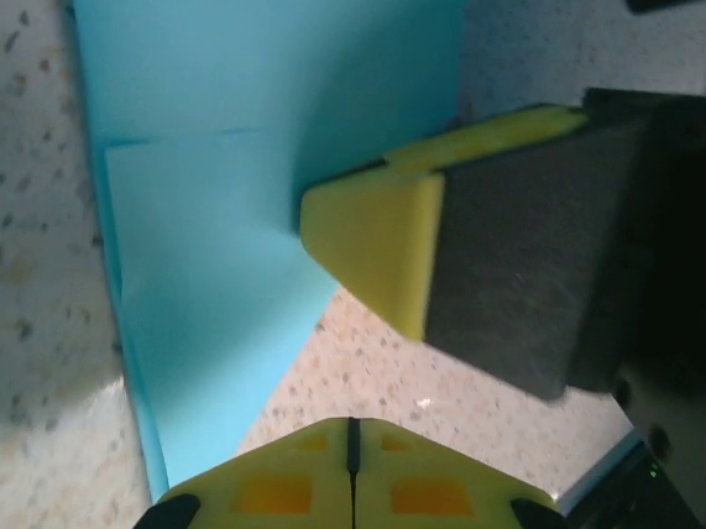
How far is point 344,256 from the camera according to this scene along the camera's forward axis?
0.347 feet

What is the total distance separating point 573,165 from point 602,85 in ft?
0.47

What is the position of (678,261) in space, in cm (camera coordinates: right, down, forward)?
(6.2, -0.1, 9.2)

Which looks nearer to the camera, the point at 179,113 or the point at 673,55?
the point at 179,113

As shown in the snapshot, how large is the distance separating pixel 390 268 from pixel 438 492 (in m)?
0.04

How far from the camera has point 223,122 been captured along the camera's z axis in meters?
0.10

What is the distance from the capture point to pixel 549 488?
287 mm

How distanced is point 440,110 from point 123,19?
0.09m

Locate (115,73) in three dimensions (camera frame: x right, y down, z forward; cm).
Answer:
(-4.2, -3.4, 8.5)

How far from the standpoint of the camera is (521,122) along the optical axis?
108 mm

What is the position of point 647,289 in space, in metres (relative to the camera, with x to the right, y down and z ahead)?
(0.058, 0.005, 0.095)

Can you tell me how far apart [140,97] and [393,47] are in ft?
0.22

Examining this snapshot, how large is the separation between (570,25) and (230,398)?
169 millimetres

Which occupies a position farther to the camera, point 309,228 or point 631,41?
point 631,41

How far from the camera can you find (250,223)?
0.363 ft

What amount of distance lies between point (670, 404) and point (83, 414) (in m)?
0.12

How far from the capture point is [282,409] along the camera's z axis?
0.435ft

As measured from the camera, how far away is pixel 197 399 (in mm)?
114

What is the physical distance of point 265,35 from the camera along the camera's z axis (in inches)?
3.97

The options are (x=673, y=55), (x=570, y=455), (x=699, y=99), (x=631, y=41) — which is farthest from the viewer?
(x=570, y=455)

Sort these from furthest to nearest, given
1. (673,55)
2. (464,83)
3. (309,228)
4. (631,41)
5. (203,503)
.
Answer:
(673,55), (631,41), (464,83), (309,228), (203,503)

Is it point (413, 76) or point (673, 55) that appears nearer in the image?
point (413, 76)

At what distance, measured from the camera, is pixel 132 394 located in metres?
0.10
